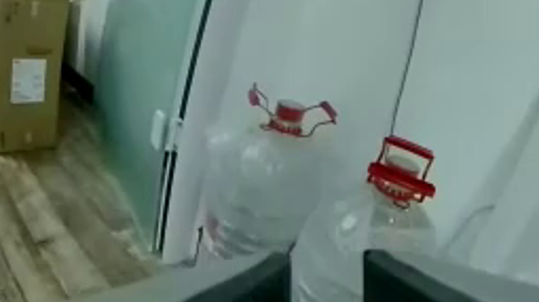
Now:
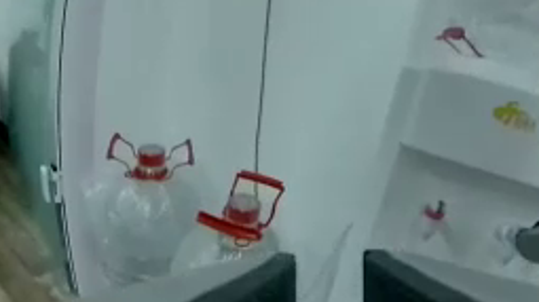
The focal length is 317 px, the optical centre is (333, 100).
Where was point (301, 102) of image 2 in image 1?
[449, 78]
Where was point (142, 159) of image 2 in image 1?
[281, 112]
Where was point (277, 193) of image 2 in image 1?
[427, 161]
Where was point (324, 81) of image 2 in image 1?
[477, 58]
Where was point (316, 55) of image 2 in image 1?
[471, 33]
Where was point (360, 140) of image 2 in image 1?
[506, 121]
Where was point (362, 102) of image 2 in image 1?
[513, 83]
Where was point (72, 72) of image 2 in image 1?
[223, 14]
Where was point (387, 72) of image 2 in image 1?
out of view
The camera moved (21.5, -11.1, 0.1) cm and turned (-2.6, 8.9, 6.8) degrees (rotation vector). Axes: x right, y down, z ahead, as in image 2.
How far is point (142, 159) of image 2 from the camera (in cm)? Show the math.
Same point in image 1: (281, 112)
Lens distortion: too large to triangulate
Depth ≈ 63.3 cm
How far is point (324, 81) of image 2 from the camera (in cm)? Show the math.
Same point in image 1: (477, 58)
Lens distortion: too large to triangulate
Depth ≈ 69.4 cm
